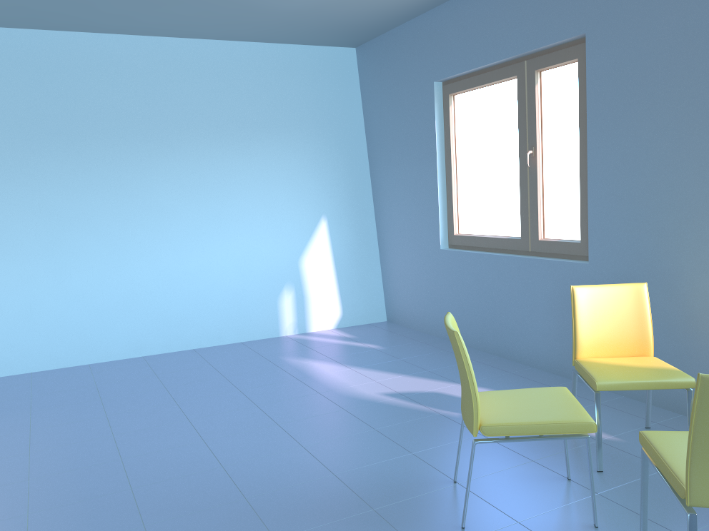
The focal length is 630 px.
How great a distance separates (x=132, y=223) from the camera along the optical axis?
4.87m

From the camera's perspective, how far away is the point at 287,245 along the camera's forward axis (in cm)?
541

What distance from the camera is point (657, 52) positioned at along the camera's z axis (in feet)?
10.1

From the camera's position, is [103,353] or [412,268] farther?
[412,268]

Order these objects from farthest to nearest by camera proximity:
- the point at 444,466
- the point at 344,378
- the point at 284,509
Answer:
the point at 344,378
the point at 444,466
the point at 284,509

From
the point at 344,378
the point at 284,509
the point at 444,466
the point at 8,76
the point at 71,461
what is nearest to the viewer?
the point at 284,509

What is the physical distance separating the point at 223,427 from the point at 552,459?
165cm

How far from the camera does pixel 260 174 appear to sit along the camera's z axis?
5.34 m

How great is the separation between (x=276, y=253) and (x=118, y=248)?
1257 mm

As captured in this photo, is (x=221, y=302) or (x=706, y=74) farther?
(x=221, y=302)

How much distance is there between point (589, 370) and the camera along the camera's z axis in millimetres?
2684

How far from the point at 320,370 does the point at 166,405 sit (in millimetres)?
1041

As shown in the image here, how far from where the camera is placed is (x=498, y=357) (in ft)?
14.3

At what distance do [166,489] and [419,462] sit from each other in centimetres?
107

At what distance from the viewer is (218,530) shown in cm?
229

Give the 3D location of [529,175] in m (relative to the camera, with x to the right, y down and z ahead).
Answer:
(1.11, -0.57, 4.02)

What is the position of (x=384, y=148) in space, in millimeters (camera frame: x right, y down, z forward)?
(259, -1019, 5522)

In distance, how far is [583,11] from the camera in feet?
11.3

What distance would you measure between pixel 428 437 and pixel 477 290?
1.71 m

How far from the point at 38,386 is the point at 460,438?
310cm

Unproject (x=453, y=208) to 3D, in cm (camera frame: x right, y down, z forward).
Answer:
(75, -44, 479)

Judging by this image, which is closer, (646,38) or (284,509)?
(284,509)

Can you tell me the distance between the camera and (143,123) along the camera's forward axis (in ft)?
16.2
